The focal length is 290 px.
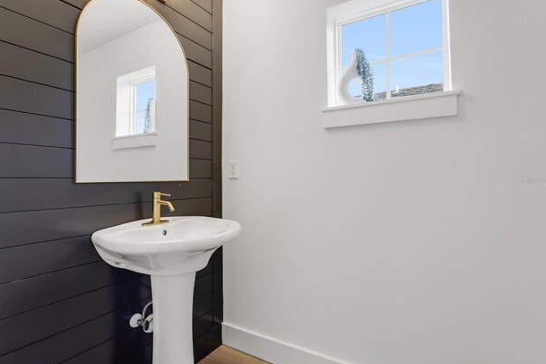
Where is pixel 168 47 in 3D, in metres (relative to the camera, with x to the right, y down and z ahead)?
(-0.54, -0.70, 1.50)

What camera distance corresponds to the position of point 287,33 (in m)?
1.57

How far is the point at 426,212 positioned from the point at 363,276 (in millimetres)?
407

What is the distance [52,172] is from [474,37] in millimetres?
1678

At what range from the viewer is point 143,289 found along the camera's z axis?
137cm

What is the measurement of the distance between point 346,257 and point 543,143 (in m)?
0.87

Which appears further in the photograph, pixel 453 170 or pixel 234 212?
pixel 234 212

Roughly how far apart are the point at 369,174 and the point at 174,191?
38.5 inches

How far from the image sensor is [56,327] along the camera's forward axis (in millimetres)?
1036

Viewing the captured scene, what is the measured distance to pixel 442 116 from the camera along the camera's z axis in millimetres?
1196

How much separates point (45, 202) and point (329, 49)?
140 centimetres

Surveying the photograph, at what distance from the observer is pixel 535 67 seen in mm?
1071

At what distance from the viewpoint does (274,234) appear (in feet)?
5.31

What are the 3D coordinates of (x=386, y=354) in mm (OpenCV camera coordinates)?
(513, 777, 1331)

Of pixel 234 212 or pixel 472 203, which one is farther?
pixel 234 212

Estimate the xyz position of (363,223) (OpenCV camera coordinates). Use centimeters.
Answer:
(42, 19, 138)

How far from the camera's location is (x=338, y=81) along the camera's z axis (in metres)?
1.51

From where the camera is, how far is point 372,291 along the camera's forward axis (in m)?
1.36

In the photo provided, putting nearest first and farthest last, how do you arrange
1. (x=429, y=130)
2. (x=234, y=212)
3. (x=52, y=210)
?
(x=52, y=210)
(x=429, y=130)
(x=234, y=212)

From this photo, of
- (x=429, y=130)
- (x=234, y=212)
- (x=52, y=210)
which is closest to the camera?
(x=52, y=210)

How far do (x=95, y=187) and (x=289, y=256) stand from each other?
979 millimetres

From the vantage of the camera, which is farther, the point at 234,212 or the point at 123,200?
the point at 234,212

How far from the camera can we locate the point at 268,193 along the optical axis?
164cm
